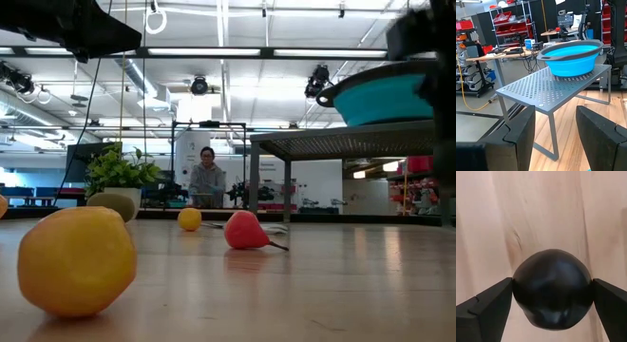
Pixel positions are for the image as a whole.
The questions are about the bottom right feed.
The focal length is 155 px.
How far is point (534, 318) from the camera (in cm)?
9.4
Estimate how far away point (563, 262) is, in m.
0.098
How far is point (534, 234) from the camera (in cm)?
16.8
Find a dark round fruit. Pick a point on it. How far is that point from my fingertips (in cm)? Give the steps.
Where the fingertips would meet: at (555, 283), depth ≈ 10.9 cm
Dark round fruit: at (552, 287), depth ≈ 9.0 cm
Ahead = object depth - fingertip depth = 9.0 - 10.9 = -1.9 cm
Right of the fingertips ≈ -0.4 cm
Down from the fingertips ≈ -0.1 cm
Distance = √(ahead² + right² + down²) = √((-1.9)² + (-0.4)² + (-0.1)²) = 1.9 cm
